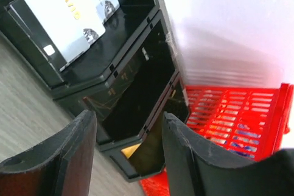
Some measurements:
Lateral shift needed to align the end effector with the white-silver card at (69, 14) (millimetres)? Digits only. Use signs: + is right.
-66
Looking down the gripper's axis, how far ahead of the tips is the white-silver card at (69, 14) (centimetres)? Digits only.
14.8
